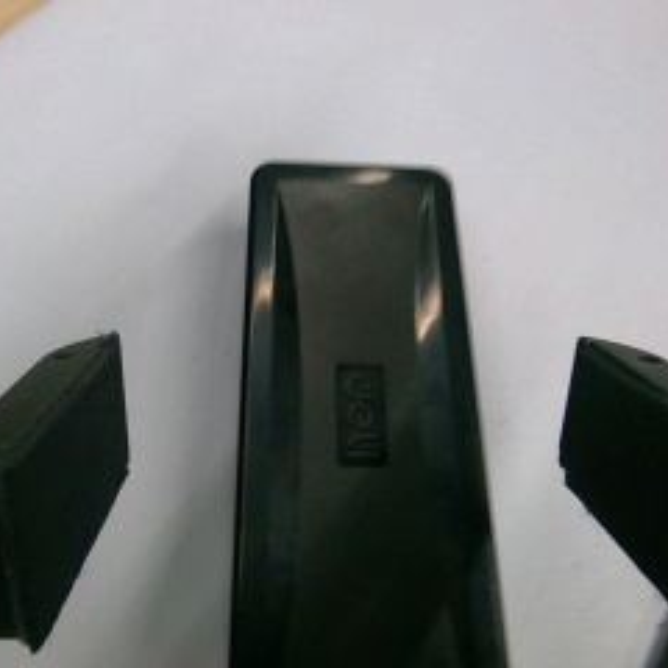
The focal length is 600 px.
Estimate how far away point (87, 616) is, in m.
0.130
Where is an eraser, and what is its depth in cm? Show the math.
Position in the image: (363, 430)
Endpoints: (243, 416), (477, 416)
Apparent size = 477 − 243 = 234 px
True size ≈ 4.7 cm
Depth = focal length × true size ÷ apparent size = 600 × 4.7 ÷ 234 = 12.1 cm
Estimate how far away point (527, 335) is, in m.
0.163
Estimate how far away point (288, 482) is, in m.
0.115
